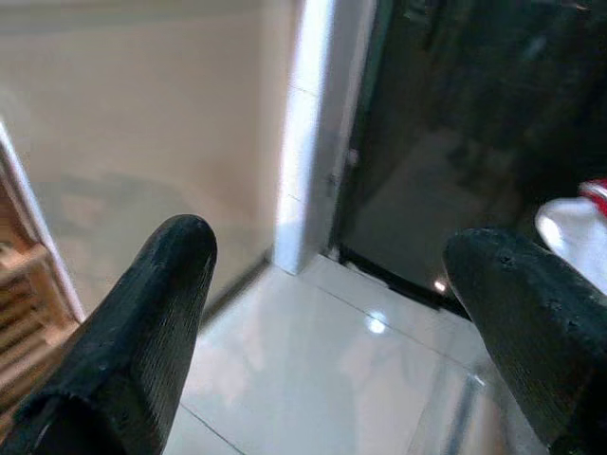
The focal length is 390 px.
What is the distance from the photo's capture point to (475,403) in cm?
87.8

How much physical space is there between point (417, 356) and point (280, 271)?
449mm

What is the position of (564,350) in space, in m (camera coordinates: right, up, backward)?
(0.044, -0.021, -0.064)

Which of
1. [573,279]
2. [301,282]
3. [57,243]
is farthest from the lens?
[301,282]

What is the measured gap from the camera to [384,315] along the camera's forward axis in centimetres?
107.2

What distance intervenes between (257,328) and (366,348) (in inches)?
11.25

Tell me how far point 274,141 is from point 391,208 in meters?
0.36

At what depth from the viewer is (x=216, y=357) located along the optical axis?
931mm

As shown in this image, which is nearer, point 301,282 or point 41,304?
point 41,304

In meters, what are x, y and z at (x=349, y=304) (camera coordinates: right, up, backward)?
(0.128, -0.231, -1.091)

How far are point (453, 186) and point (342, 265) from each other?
0.44 meters

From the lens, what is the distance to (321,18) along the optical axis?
0.72 m

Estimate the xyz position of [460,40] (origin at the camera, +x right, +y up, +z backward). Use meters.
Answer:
(0.324, 0.380, -0.795)

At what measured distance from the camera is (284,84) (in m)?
0.79

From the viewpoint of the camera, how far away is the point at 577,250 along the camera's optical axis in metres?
0.44

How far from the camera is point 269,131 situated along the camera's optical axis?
0.82 meters

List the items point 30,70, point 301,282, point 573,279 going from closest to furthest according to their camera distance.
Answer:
point 573,279 → point 30,70 → point 301,282

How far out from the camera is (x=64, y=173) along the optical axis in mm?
479

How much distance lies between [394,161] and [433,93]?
180 millimetres

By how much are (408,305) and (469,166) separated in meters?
0.44

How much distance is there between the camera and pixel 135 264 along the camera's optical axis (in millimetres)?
76

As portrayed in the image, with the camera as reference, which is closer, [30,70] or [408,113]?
[30,70]

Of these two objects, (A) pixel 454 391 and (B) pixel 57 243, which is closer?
(B) pixel 57 243
